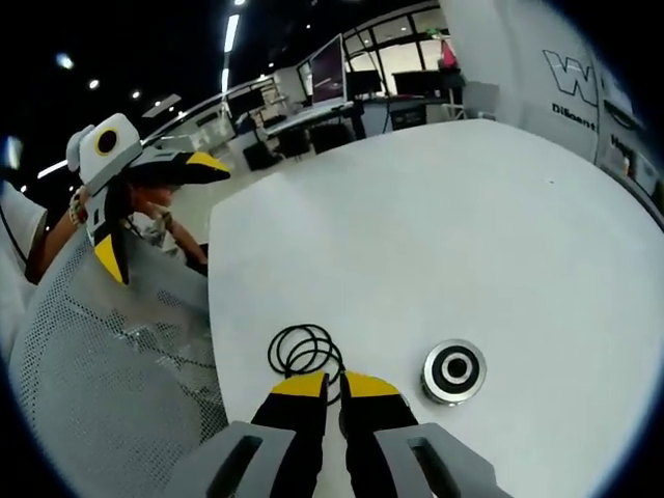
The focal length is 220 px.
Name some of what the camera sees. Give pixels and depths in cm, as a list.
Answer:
- metal wheel [454,370]: 10.3 cm

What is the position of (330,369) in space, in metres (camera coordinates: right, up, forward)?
(-0.003, -0.075, 0.143)

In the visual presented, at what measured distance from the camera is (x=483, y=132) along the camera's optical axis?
1.635 ft

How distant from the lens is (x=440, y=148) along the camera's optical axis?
1.325 ft

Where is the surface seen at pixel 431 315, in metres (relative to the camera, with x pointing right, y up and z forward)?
(0.074, -0.039, 0.153)

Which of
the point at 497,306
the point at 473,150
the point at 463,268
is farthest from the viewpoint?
the point at 473,150

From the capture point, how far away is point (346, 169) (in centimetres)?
40.0

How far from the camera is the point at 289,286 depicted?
0.690 feet

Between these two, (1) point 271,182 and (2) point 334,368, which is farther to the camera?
(1) point 271,182

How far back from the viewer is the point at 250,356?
0.16 metres

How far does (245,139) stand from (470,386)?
391.7 centimetres

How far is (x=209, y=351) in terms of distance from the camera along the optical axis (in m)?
0.20

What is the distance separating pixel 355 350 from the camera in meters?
0.15

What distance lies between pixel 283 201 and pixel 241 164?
3615mm

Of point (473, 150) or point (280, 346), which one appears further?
point (473, 150)

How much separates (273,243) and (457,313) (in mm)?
222

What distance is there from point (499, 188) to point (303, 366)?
1.158ft

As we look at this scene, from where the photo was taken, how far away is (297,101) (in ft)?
13.42
